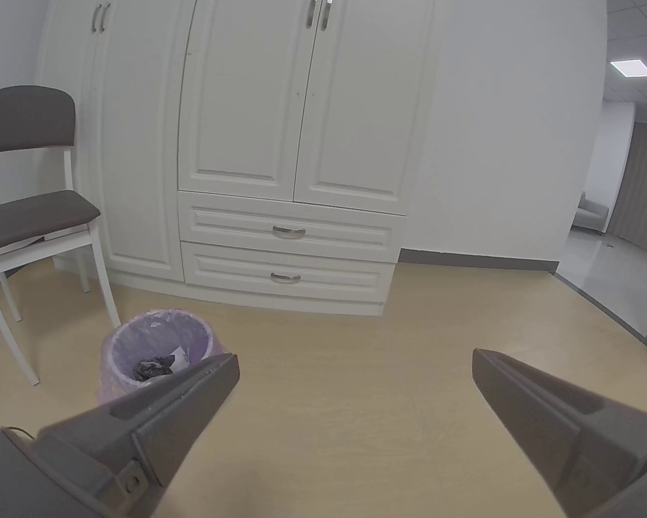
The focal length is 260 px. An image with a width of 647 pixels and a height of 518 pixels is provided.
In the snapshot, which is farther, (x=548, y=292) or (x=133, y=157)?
(x=548, y=292)

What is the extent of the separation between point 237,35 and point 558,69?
1908mm

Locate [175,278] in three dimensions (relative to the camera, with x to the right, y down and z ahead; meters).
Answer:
(-0.584, 0.085, 0.954)

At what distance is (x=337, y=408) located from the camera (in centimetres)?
66.9

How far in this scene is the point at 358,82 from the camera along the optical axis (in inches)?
25.88

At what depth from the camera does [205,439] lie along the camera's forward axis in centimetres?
53.8

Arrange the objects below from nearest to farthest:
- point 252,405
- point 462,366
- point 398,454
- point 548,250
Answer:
1. point 398,454
2. point 252,405
3. point 462,366
4. point 548,250

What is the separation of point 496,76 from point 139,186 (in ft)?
6.04

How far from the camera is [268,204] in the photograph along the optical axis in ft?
2.71

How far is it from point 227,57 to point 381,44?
47.1cm

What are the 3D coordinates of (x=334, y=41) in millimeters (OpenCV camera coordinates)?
(17, -636, 598)

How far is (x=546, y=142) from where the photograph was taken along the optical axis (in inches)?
47.27

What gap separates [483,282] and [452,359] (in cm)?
79.1

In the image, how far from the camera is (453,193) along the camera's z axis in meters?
1.37

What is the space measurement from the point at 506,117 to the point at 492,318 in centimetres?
116.4

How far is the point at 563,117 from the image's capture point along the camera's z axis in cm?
111.1

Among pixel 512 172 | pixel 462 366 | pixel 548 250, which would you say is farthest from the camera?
pixel 548 250

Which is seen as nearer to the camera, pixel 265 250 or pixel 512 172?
pixel 265 250

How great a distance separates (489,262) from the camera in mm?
1595

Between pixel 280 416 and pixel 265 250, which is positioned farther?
pixel 265 250

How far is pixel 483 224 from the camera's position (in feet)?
4.80

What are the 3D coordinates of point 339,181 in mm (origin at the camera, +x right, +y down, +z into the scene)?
(50, -248, 798)

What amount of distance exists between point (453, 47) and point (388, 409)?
1.68 meters
